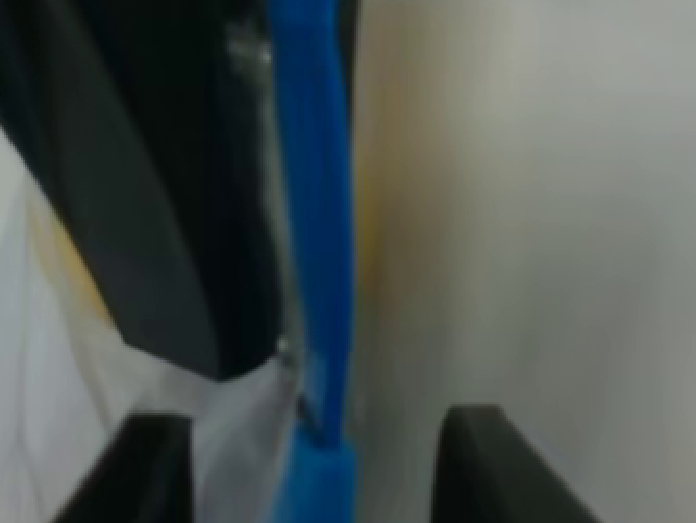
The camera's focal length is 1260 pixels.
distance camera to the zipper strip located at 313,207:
12.1 cm
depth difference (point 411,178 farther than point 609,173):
3.7 cm
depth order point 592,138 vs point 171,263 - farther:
point 592,138
